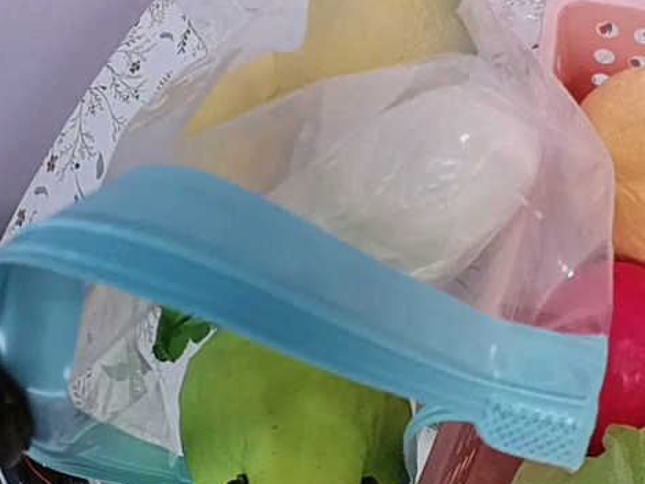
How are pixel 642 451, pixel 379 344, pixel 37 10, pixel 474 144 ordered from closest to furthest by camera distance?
pixel 379 344 → pixel 642 451 → pixel 474 144 → pixel 37 10

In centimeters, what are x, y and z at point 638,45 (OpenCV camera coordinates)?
(11.9, -7.4, 13.8)

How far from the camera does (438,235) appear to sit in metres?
0.106

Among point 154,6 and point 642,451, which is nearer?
point 642,451

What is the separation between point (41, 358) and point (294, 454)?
0.058 meters

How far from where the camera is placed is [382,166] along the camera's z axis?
0.360 feet

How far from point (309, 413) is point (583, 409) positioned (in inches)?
2.18

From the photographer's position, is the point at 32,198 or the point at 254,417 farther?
the point at 32,198

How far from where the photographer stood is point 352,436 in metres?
0.091

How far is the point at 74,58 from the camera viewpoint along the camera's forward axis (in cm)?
40.5

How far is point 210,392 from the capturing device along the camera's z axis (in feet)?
0.348

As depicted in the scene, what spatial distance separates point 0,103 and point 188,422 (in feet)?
1.392

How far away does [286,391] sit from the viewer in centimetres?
9.8

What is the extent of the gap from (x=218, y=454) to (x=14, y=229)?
0.411 metres

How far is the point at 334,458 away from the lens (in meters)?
0.084

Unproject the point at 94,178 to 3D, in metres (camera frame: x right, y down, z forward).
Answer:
(-0.186, -0.053, 0.349)

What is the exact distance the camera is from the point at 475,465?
0.173 m

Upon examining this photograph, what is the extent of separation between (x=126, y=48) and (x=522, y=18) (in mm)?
335

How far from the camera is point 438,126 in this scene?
4.43 inches

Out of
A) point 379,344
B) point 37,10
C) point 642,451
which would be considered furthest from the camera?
point 37,10

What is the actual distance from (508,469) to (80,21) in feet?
1.650

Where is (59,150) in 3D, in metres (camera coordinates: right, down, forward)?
(-0.246, -0.089, 0.388)

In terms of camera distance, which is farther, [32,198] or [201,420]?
[32,198]
